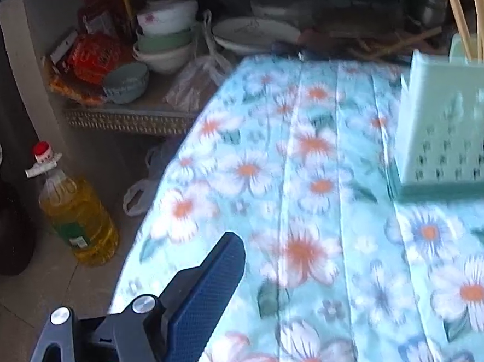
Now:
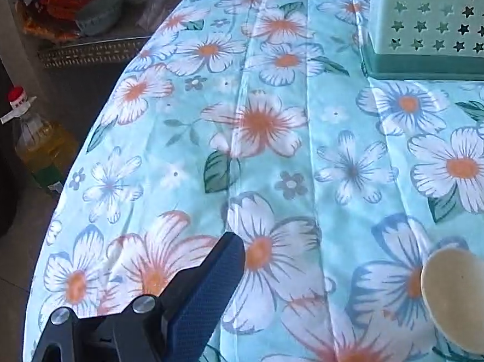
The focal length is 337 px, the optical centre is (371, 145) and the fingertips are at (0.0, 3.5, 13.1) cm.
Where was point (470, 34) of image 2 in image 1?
out of view
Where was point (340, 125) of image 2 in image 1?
[371, 255]
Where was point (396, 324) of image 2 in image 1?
out of view
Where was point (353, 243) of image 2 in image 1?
[382, 360]
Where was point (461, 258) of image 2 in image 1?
out of view
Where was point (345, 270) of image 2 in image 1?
out of view
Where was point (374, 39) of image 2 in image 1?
[401, 170]
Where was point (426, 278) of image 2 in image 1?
out of view
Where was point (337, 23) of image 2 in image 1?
[365, 141]
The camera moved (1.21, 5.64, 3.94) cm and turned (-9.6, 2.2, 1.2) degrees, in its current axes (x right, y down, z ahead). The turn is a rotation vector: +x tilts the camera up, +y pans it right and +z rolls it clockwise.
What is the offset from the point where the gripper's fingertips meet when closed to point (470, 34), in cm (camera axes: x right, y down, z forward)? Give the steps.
Match in image 1: out of view, so can't triangulate
Depth ≈ 26.1 cm
Right of the camera ≈ 8.2 cm
Down from the camera ≈ -9.2 cm
From the fingertips = (right, down, depth) − fingertips = (8.2, -9.2, 26.1) − (0.0, 3.5, 13.1) = (8.2, -12.7, 13.0) cm
Between the fingers? no
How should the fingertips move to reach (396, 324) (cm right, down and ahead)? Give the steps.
Match in image 1: out of view, so can't triangulate
Depth ≈ 13.9 cm
Right of the camera ≈ 1.2 cm
Down from the camera ≈ 8.2 cm
From the fingertips = (right, down, depth) − fingertips = (1.2, 8.2, 13.9) − (0.0, 3.5, 13.1) = (1.2, 4.7, 0.8) cm
Between the fingers? no
